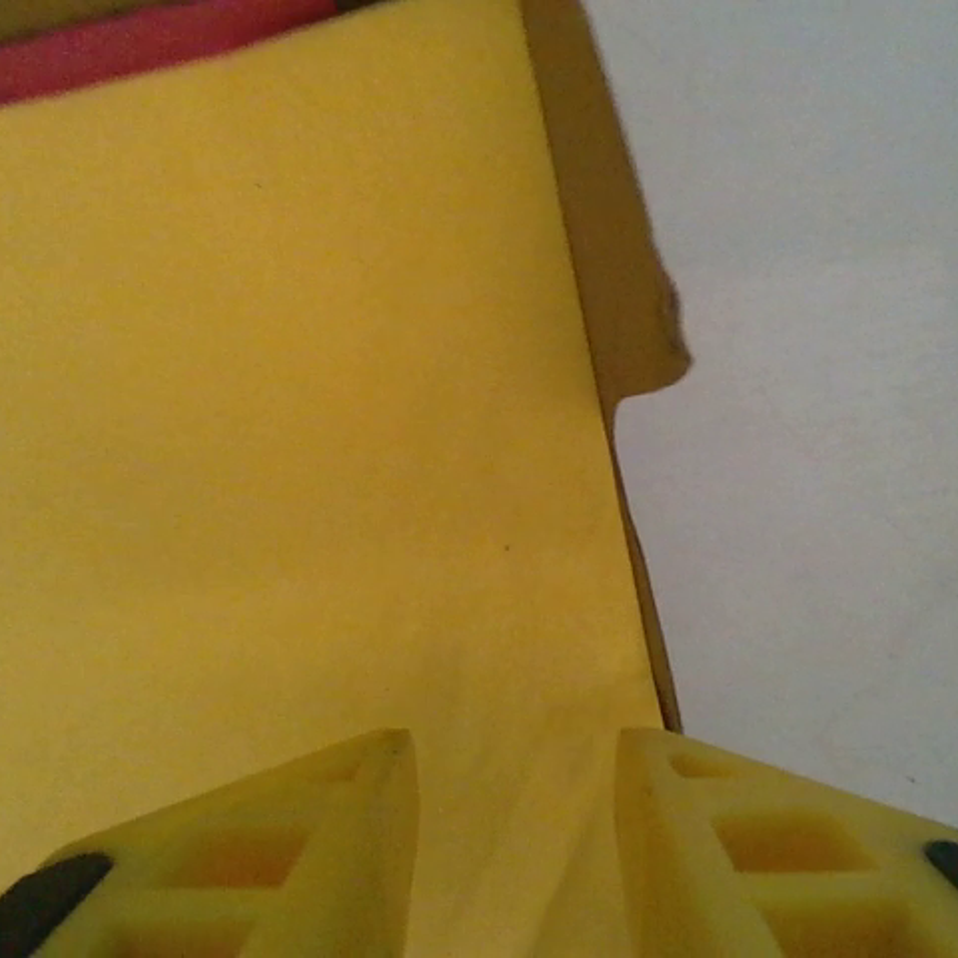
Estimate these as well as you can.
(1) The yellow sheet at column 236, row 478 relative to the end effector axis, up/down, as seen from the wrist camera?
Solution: 20mm up
